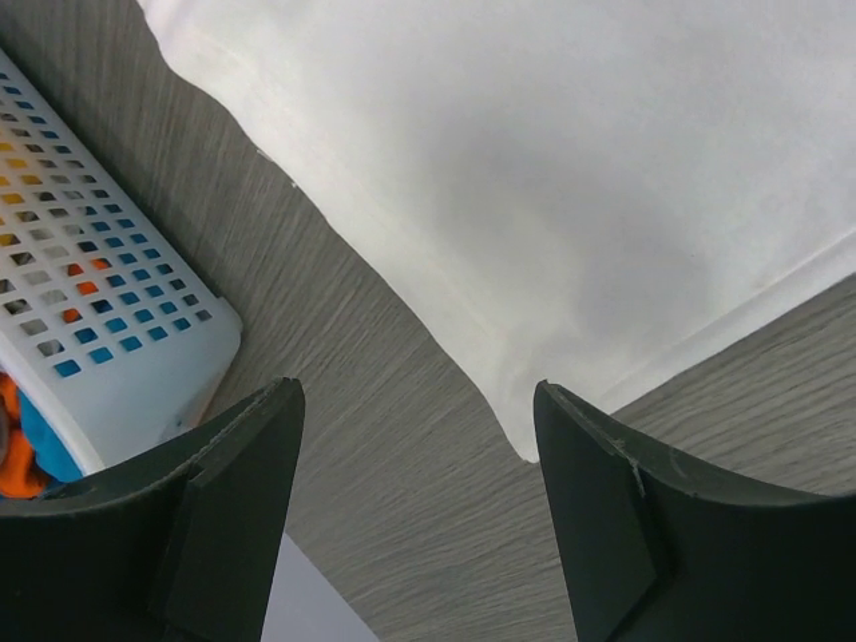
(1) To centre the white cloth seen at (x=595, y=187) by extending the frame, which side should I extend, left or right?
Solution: right
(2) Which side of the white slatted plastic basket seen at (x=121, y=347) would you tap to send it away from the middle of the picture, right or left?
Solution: right
